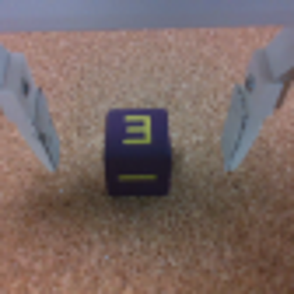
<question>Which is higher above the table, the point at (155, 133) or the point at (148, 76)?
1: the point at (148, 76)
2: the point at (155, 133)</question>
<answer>2</answer>
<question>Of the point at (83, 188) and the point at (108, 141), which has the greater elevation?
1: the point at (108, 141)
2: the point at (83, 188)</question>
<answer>1</answer>
